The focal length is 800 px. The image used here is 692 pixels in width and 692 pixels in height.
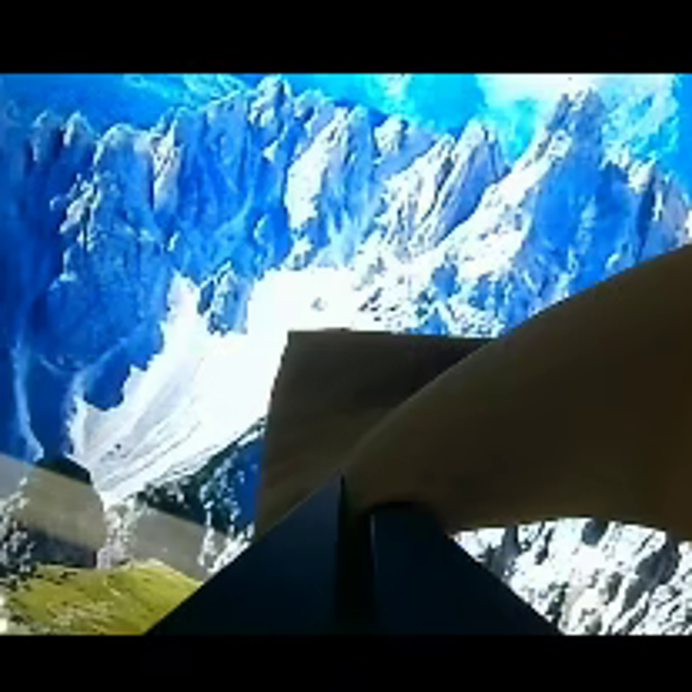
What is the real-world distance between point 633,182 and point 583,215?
22 mm

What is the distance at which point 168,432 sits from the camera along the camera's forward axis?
0.35m

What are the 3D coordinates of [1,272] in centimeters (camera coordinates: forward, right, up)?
(35.2, -15.2, 3.2)

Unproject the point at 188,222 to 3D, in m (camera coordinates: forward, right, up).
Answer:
(0.340, -0.066, 0.052)

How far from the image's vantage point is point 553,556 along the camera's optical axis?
33.0 centimetres

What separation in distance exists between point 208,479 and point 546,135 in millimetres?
199

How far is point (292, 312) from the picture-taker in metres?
0.34

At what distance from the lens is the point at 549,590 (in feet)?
1.09

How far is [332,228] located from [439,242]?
44 mm

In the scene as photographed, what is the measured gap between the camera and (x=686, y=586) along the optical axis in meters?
0.33

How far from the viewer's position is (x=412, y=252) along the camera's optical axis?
1.080 feet

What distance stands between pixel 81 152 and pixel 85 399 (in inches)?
4.21

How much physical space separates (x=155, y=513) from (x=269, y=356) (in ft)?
0.29

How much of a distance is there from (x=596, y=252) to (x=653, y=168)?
0.04 meters

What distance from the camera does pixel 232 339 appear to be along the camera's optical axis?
341 mm

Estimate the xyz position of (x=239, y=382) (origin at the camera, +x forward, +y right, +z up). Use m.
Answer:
(0.341, -0.046, -0.016)

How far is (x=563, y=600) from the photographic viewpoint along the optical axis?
0.33m

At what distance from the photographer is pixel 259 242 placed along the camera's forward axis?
33.7 cm
